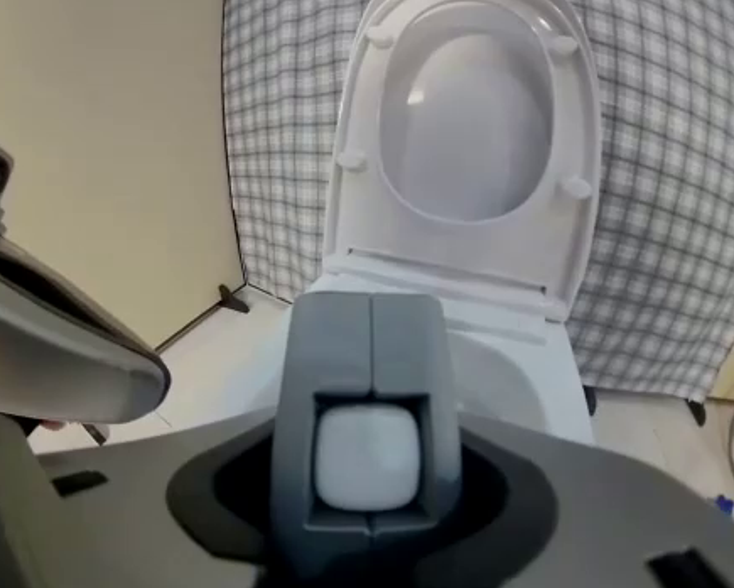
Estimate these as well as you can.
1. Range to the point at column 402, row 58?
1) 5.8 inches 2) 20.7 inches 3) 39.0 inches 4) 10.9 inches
4
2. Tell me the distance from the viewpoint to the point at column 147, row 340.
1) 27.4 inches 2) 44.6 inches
1
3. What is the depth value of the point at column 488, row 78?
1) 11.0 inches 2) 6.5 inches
1
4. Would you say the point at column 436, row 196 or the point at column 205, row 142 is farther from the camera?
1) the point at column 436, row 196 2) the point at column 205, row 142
2
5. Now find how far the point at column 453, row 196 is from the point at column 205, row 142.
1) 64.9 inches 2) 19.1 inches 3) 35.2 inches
3
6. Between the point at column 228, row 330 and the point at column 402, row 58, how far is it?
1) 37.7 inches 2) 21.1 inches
1
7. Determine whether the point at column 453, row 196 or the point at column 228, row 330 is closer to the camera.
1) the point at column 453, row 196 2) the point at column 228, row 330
1
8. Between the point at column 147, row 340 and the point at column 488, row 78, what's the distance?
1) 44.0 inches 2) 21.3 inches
1
